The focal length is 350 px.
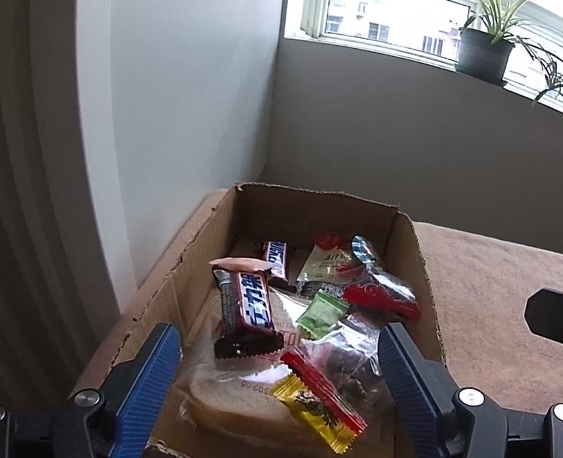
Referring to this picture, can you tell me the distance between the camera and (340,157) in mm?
825

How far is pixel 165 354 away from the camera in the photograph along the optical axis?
3.85 inches

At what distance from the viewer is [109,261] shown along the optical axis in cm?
22.6

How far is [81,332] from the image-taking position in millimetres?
284

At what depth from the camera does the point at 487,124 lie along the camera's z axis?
2.334 feet

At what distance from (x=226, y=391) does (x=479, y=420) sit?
136 mm

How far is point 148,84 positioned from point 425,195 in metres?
0.753

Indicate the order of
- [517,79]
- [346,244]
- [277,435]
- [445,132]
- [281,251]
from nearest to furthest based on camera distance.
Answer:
1. [277,435]
2. [281,251]
3. [346,244]
4. [445,132]
5. [517,79]

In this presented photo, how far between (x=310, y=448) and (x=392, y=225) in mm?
225

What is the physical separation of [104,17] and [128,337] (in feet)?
0.602

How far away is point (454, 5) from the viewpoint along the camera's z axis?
115.9cm

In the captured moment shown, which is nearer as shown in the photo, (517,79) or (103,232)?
(103,232)

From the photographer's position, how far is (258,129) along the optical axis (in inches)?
27.43

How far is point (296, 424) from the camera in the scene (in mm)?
153

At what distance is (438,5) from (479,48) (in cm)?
80.3

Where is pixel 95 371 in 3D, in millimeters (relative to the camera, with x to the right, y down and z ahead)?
(-132, 100, 207)

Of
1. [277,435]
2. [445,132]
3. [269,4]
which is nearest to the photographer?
[277,435]

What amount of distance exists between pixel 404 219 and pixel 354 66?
21.37 inches

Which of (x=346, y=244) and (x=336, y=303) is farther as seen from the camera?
(x=346, y=244)

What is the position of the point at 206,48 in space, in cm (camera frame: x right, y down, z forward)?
(-8.4, -20.2, 34.5)

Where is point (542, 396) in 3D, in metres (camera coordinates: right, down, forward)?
(0.219, 0.138, 0.204)

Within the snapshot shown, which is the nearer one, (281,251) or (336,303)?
(336,303)

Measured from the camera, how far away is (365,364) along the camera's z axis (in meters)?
0.164
